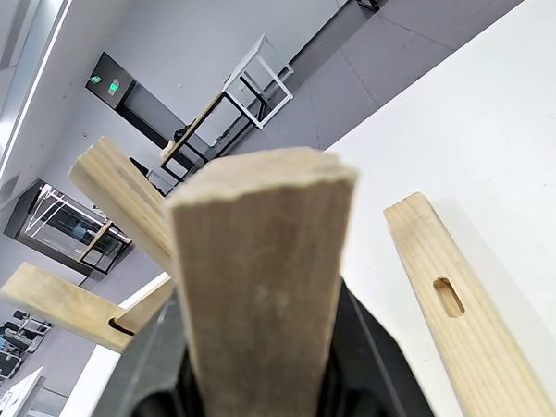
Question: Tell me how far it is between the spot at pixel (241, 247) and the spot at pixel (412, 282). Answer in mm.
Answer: 199 mm

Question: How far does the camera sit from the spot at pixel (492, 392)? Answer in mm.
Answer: 139 mm

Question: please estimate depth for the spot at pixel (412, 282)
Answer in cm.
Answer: 20.9 cm

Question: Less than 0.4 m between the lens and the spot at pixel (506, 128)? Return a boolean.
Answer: true

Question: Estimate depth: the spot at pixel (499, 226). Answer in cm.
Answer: 21.3 cm

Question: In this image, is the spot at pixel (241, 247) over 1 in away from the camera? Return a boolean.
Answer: true

